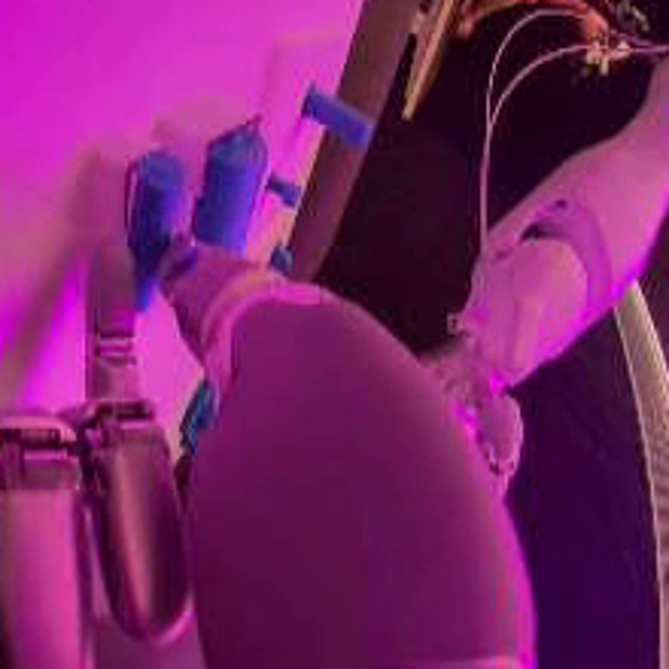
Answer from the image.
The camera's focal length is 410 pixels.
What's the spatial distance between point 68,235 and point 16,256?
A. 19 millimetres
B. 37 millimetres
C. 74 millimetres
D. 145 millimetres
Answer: A. 19 millimetres
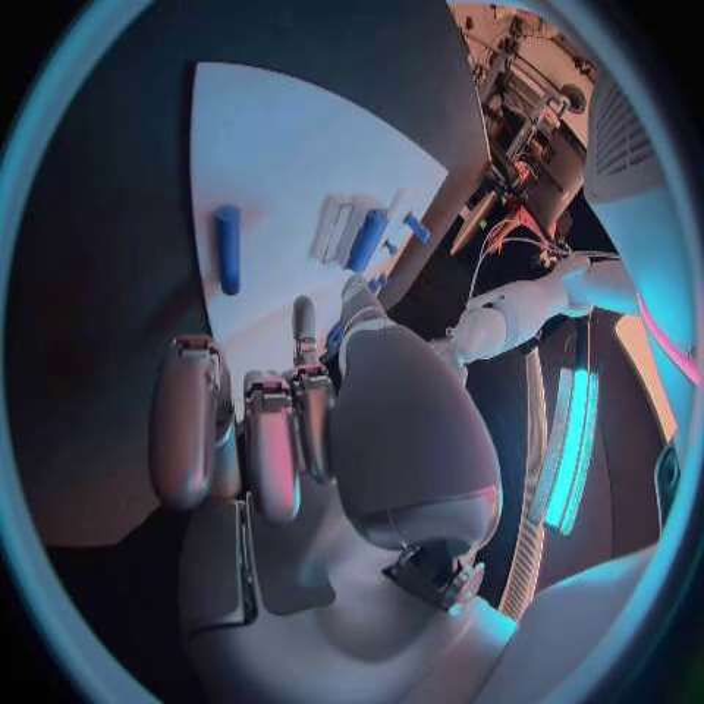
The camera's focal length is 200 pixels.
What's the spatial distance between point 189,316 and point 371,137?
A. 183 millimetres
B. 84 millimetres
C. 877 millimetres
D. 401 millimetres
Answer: A. 183 millimetres
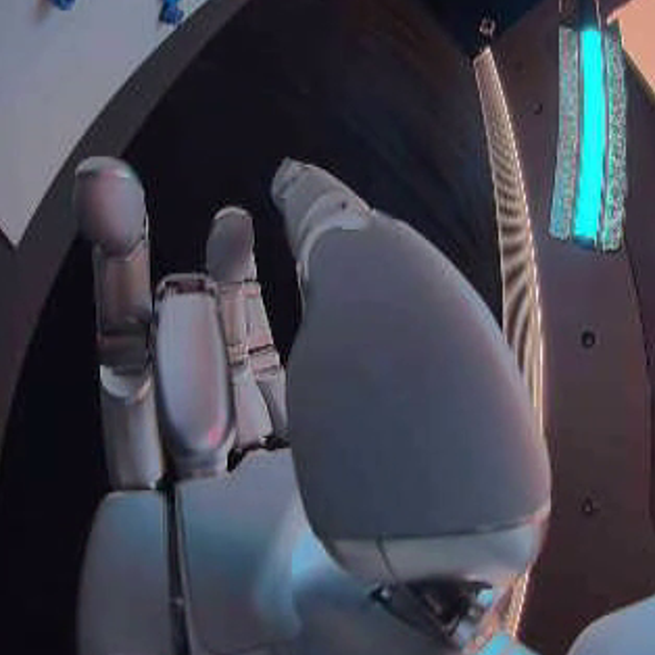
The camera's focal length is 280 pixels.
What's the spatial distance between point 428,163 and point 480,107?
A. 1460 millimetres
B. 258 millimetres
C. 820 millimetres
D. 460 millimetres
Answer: A. 1460 millimetres
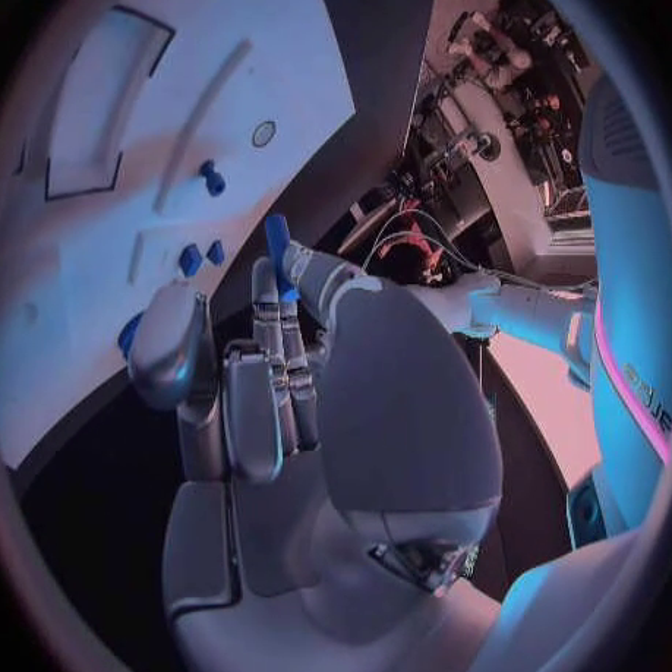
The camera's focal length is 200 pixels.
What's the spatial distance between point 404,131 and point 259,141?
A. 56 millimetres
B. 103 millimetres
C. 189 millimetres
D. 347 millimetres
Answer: D. 347 millimetres
